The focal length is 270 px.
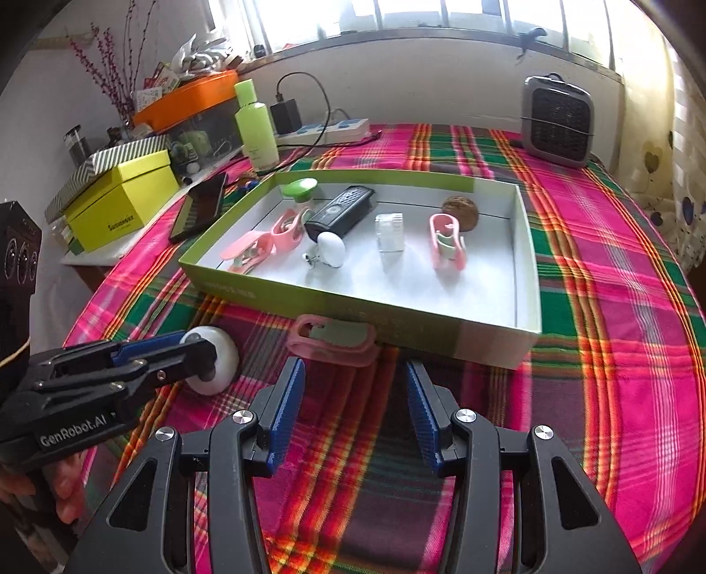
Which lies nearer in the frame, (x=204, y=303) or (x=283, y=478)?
(x=283, y=478)

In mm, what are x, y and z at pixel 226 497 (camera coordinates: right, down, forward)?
(-28, 46, 45)

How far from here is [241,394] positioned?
0.144 m

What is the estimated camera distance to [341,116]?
536 millimetres

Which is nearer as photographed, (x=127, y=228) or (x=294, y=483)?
(x=294, y=483)

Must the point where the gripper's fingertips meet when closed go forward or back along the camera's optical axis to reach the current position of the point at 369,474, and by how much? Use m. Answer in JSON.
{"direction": "back", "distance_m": 0.024}

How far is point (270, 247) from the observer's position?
22.1 cm

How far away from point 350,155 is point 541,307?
1.073 ft

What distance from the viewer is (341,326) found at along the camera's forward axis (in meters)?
0.137

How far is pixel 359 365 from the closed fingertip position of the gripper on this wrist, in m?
0.015

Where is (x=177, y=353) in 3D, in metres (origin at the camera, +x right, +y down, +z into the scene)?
(-0.091, 0.030, 0.120)

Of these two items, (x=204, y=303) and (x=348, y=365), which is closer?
(x=348, y=365)

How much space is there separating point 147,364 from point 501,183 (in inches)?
10.49

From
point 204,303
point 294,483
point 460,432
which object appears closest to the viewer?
point 460,432

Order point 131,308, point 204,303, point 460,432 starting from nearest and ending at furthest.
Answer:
point 460,432 < point 204,303 < point 131,308

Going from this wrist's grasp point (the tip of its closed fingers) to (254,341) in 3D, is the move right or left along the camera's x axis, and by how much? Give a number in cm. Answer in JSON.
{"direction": "left", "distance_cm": 6.4}

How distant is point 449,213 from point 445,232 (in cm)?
2.0

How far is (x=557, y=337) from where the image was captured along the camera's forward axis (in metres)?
0.128

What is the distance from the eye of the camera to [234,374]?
15.1 centimetres

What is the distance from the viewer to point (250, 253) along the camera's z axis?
20.5 centimetres

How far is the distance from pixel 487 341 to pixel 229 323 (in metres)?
0.167

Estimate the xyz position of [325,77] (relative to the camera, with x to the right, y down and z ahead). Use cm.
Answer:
(-5.8, -50.8, 47.8)

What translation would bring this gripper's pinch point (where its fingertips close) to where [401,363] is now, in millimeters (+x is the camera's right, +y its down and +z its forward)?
(26, -1, 13)

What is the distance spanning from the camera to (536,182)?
0.815ft

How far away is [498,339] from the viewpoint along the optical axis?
11.2cm

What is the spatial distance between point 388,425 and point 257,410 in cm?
6.8

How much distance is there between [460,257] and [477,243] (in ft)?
0.124
